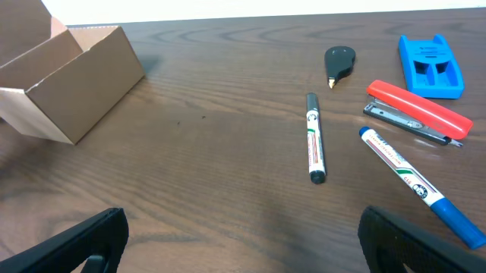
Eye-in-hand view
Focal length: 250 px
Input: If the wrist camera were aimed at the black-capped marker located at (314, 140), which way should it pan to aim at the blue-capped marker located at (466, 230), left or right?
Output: right
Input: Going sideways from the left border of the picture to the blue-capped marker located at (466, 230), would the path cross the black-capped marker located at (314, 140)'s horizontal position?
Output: yes
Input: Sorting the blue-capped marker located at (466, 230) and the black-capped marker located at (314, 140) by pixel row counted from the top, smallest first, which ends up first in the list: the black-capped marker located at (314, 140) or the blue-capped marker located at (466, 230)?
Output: the black-capped marker
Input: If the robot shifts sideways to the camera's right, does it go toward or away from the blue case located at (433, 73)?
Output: toward
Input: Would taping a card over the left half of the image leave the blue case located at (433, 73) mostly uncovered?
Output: yes
